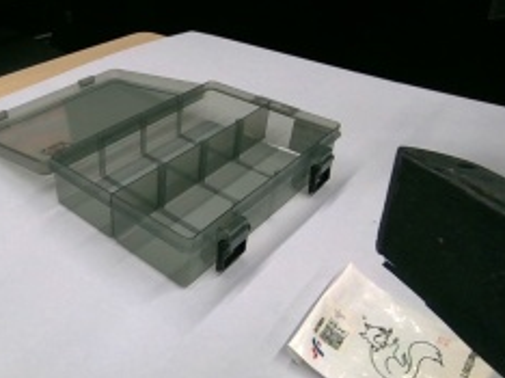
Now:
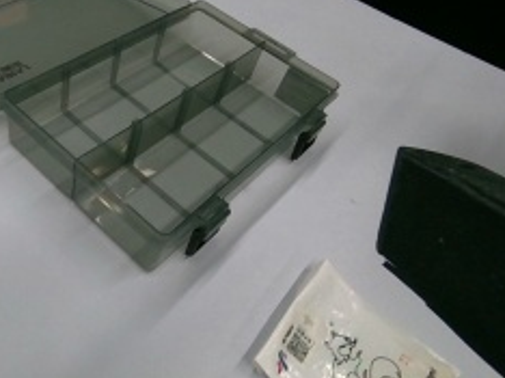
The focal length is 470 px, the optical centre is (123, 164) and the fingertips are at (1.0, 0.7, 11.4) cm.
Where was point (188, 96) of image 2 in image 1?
[205, 147]
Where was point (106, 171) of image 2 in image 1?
[141, 213]
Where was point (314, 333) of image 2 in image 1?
[346, 325]
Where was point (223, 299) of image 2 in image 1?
[256, 304]
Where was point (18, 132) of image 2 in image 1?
[66, 192]
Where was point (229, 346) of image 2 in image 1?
[266, 342]
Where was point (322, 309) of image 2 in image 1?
[353, 306]
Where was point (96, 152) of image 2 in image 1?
[130, 191]
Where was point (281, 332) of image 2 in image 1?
[312, 322]
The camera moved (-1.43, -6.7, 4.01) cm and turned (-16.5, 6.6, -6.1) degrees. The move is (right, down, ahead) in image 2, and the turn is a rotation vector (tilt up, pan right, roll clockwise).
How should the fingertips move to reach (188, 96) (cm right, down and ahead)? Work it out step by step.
Match in image 1: (205, 147)
Lens distortion: small
With the camera's turn undone = (205, 147) rotated by (16.5, -6.6, 6.1) degrees = (161, 14)
Parallax in y = 14 − 96 = -82 px
Pixels from centre = 14 − 164 = -150 px
Depth = (focal length × move down − pixels from centre × move ahead) / parallax = (470 × (-6.7) − (-150) × 4.01) / (-82) = (-3149 − (-601.5)) / (-82) = -2547.5 / (-82) = 31.1 cm
Right of the camera = (x − centre x) × depth / focal length = (188 − 123) × 31.1 / 470 = 4.3 cm
Down from the camera = (y − centre y) × depth / focal length = (96 − 164) × 31.1 / 470 = -4.5 cm
Offset = (right, down, depth) − fingertips = (4.3, -4.5, 31.1) − (1.0, 0.7, 11.4) = (3.3, -5.2, 19.7) cm
Between the fingers? no
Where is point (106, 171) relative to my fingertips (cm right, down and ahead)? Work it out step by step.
Match in image 1: (141, 213)
Lens distortion: small
With the camera's turn undone = (141, 213) rotated by (16.5, -6.6, 6.1) degrees = (88, 75)
Parallax in y = 75 − 171 = -96 px
Pixels from centre = 75 − 164 = -89 px
Depth = (focal length × move down − pixels from centre × move ahead) / parallax = (470 × (-6.7) − (-89) × 4.01) / (-96) = (-3149 − (-356.89)) / (-96) = -2792.11 / (-96) = 29.1 cm
Right of the camera = (x − centre x) × depth / focal length = (106 − 123) × 29.1 / 470 = -1.1 cm
Down from the camera = (y − centre y) × depth / focal length = (171 − 164) × 29.1 / 470 = 0.4 cm
Offset = (right, down, depth) − fingertips = (-1.1, 0.4, 29.1) − (1.0, 0.7, 11.4) = (-2.1, -0.3, 17.7) cm
Between the fingers? no
